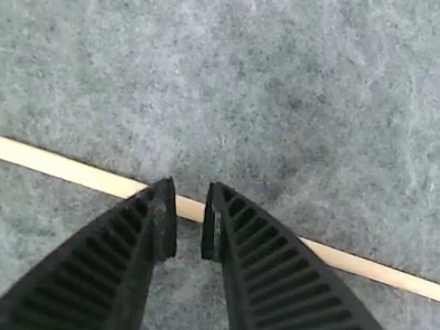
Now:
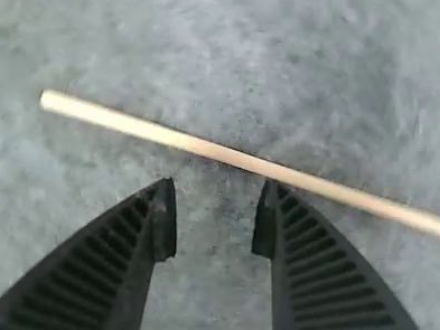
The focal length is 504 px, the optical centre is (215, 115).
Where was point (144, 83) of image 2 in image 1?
[123, 128]
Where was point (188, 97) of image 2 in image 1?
[173, 147]
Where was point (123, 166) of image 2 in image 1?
hidden
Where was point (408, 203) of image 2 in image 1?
[421, 274]
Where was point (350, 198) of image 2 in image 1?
[359, 270]
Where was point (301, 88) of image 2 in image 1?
[303, 138]
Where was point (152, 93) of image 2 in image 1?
[130, 141]
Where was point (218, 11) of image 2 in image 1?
[212, 46]
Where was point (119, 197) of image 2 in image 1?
hidden
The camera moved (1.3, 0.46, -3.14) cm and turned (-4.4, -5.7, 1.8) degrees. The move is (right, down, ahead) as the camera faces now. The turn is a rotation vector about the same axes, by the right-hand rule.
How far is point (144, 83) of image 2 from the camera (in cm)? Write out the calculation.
Same point in image 1: (123, 128)
Lens distortion: small
Without the rotation = (123, 128) rotated by (4.4, 5.7, -1.8) degrees = (174, 91)
Parallax in x = 174 − 144 = 30 px
Pixels from centre = 174 − 215 = -41 px
Depth = (focal length × move right − pixels from centre × move ahead) / parallax = (504 × 1.3 − (-41) × (-3.14)) / 30 = (655.2 − 128.74) / 30 = 526.46 / 30 = 17.5 cm
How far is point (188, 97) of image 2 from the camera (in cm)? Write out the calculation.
Same point in image 1: (173, 147)
Lens distortion: small
Without the rotation = (173, 147) rotated by (4.4, 5.7, -1.8) degrees = (224, 109)
Parallax in x = 224 − 188 = 36 px
Pixels from centre = 224 − 215 = 9 px
Depth = (focal length × move right − pixels from centre × move ahead) / parallax = (504 × 1.3 − 9 × (-3.14)) / 36 = (655.2 − (-28.26)) / 36 = 683.46 / 36 = 19.0 cm
